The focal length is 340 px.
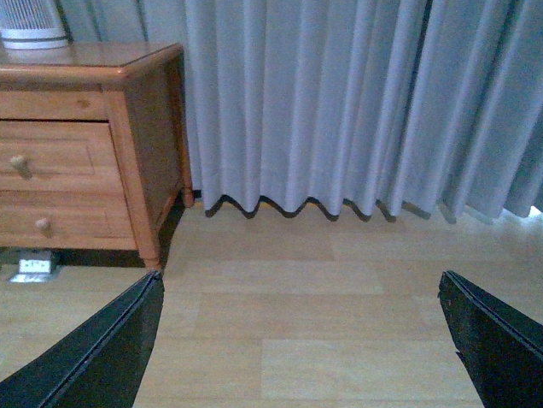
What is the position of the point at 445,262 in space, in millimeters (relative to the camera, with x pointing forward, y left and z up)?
(920, -474, -159)

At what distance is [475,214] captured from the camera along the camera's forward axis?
113.3 centimetres

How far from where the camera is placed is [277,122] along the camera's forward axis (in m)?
0.928

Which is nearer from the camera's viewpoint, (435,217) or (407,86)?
(407,86)

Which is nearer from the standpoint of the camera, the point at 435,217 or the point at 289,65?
the point at 289,65

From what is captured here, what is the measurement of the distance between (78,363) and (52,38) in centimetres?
94.1

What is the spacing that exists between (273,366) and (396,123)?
67.4cm

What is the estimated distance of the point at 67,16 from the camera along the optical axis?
2.640ft

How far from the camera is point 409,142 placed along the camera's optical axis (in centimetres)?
88.4

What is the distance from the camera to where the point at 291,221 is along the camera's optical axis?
3.570 feet

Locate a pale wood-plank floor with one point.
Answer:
[323, 340]

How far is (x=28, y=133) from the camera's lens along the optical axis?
629 mm

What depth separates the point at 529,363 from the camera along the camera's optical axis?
0.070 meters

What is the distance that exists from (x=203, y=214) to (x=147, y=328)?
1049 millimetres

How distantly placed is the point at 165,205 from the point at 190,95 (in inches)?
12.01

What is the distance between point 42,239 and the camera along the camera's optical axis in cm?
73.3

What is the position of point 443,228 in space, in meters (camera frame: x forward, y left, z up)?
(1.059, -0.539, -0.078)
